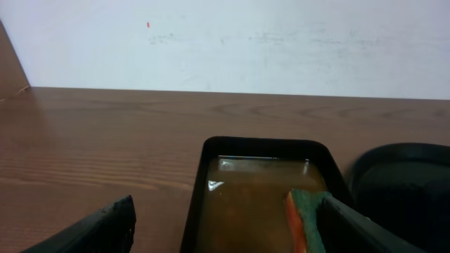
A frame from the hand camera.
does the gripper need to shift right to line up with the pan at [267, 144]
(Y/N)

Y

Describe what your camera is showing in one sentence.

Your dark gripper fingers reach in over a brown wood-grain table, where a black-rimmed tray holds a green and orange item beside a dark, round-edged container, with a white surface behind.

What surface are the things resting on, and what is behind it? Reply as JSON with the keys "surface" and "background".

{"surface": "brown wood-grain tabletop", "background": "plain white wall or panel"}

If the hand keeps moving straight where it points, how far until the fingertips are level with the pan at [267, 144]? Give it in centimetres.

Close to 24cm.

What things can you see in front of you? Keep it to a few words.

a black-rimmed tray, a green and orange item, a dark round-edged container, gripper fingers

